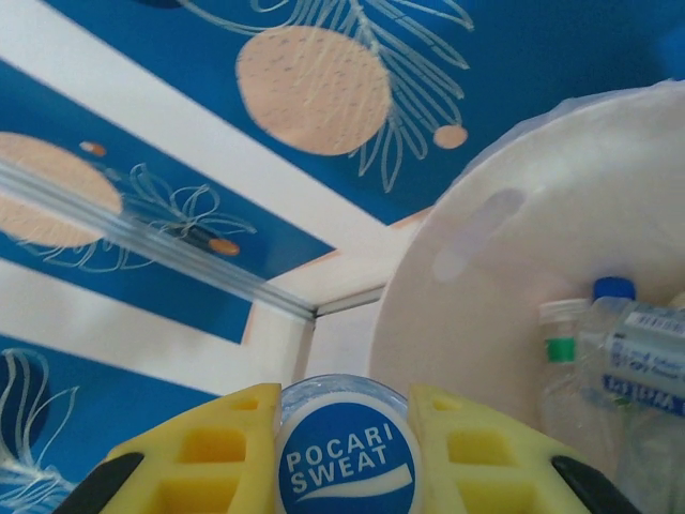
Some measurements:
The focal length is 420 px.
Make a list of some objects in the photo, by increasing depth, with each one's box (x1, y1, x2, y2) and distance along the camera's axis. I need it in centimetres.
- clear plastic bottle: [577, 298, 685, 411], 26.6 cm
- white trash bin: [370, 81, 685, 427], 28.6 cm
- clear plastic bottle: [539, 299, 615, 477], 32.2 cm

